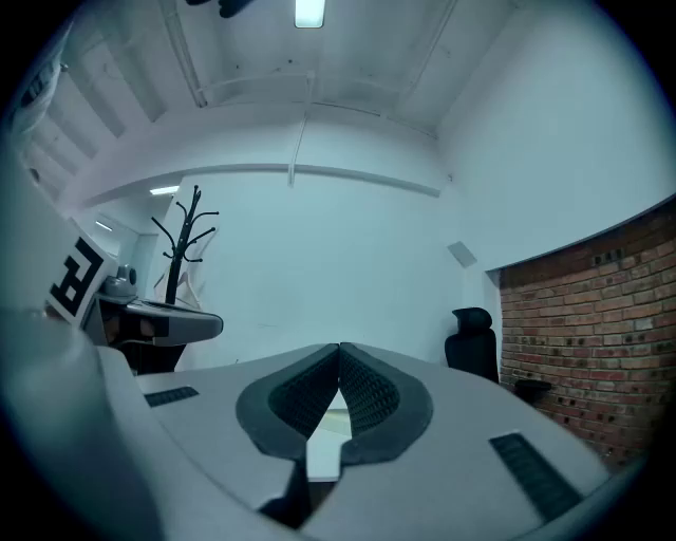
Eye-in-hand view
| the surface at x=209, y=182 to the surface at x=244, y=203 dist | 484 mm |
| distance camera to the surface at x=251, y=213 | 1016 mm |
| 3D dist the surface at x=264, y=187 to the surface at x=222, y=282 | 755 mm |
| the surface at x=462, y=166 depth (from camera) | 1088 mm |
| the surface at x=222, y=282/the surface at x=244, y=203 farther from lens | The surface at x=244, y=203 |
